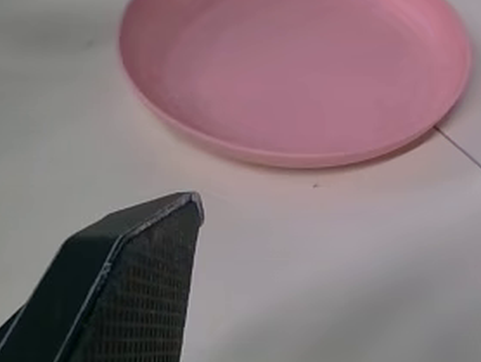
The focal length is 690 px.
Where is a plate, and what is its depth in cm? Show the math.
Pixel: (288, 54)
Edges: (121, 55), (469, 55)
Size in the image = 469 - 121 = 348 px
Real size ≈ 19.7 cm
Depth = focal length × real size / size in the image = 690 × 19.7 / 348 = 39.1 cm
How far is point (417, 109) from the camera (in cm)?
37.7
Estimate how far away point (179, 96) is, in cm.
37.0
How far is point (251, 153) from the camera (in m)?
0.332
